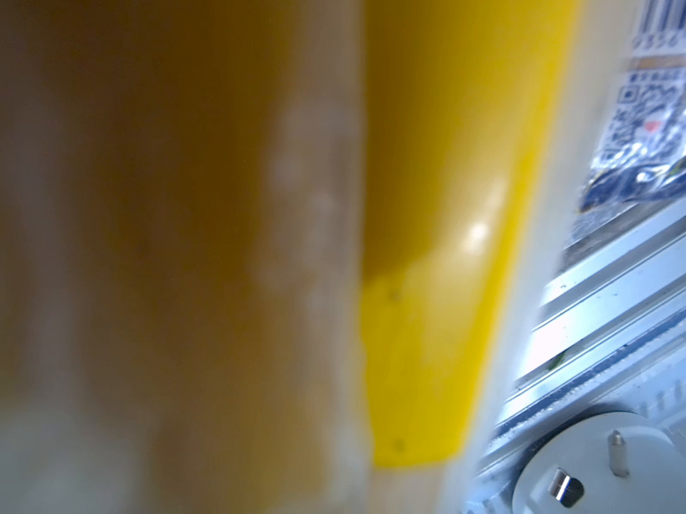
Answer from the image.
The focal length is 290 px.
How far away does the surface at x=642, y=67 sit from the point where this was shot?
Answer:
~6.9 centimetres.
Is it the case that the surface at x=660, y=43 is closer to the camera than the surface at x=659, y=280? Answer yes or no.
Answer:
Yes.
Distance of the surface at x=557, y=451 from the lens?
Answer:
~14.3 centimetres.
Along the viewing direction, how far away is the surface at x=604, y=238?
Answer:
~12.0 centimetres.
Work out whether the surface at x=342, y=380 or the surface at x=533, y=360 is the more distant one.
Answer:
The surface at x=533, y=360.
How far apart, point to point, are the surface at x=533, y=360 and the surface at x=604, y=238?
Answer:
~5.8 centimetres.
